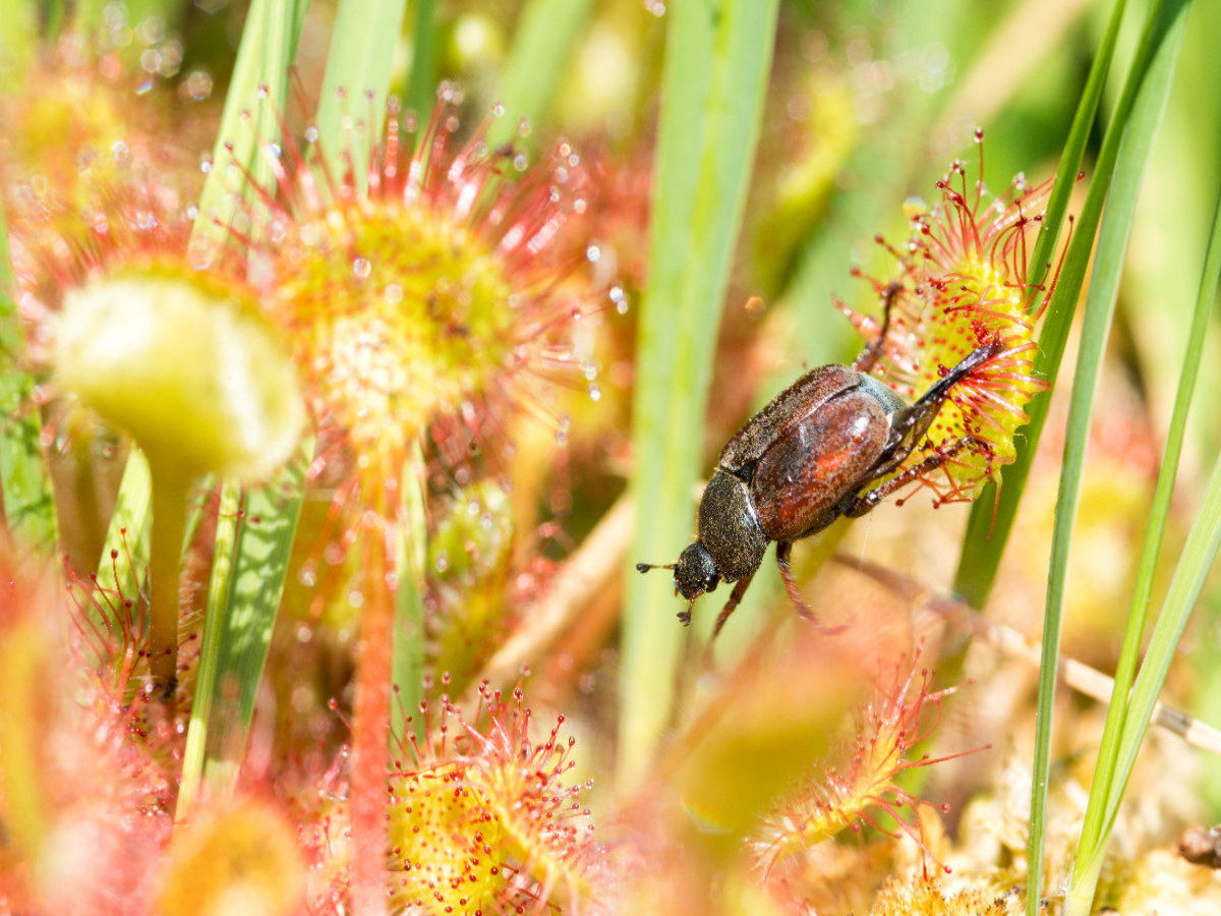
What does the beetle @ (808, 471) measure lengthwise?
~1.4cm
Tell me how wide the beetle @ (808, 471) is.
~0.5cm
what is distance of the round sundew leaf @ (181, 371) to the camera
~3.9cm
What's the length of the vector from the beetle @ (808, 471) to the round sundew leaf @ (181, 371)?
~2.2cm
